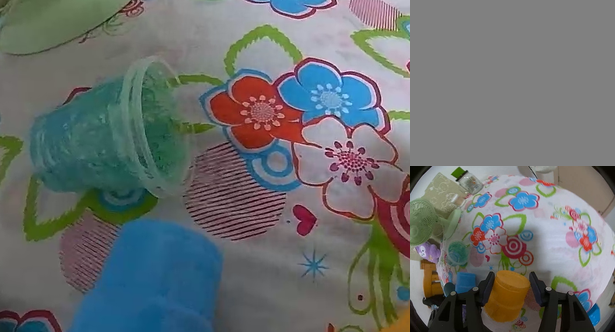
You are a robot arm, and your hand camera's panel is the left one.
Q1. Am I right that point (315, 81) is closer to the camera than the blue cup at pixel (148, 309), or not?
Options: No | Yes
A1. No

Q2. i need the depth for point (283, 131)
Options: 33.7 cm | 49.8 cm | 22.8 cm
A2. 22.8 cm

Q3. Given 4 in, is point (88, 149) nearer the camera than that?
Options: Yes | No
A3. No

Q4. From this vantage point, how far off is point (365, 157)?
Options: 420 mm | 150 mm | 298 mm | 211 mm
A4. 211 mm

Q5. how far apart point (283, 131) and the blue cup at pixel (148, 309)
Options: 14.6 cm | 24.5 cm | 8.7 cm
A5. 14.6 cm

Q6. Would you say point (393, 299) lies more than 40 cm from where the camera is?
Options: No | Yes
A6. No

